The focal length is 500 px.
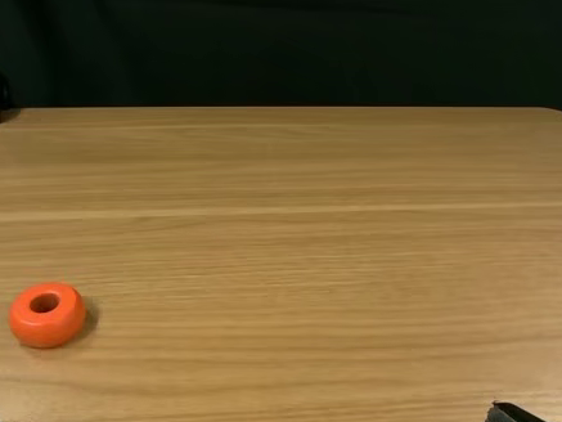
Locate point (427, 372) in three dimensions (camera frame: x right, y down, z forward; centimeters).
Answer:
(8.5, 9.4, 29.1)

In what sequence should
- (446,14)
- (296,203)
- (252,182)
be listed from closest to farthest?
(296,203)
(252,182)
(446,14)

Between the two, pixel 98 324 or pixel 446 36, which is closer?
pixel 98 324

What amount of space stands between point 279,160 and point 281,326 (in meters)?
0.227

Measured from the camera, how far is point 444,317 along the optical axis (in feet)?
1.089

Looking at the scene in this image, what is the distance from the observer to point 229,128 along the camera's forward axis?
0.563 meters

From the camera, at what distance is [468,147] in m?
0.559

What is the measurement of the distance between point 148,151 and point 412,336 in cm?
31.7

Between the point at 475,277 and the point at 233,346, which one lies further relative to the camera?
the point at 475,277

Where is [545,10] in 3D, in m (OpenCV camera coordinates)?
(0.343, -0.259, 0.697)

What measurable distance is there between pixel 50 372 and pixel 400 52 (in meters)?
0.609

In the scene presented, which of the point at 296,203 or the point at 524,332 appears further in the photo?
the point at 296,203

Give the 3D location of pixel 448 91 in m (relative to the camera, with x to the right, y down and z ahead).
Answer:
(0.235, -0.167, 0.740)

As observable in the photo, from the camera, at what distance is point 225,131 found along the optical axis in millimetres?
552

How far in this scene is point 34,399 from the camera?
24.9 cm

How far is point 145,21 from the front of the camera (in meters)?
0.657

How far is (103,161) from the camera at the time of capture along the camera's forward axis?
47.8 centimetres

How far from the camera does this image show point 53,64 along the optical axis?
2.205ft

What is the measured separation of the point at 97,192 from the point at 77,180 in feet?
0.098

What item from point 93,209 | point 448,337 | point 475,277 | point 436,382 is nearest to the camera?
point 436,382

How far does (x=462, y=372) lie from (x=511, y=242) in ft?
0.515

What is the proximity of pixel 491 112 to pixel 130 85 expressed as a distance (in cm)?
47.7

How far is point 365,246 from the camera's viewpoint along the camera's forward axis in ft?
1.287
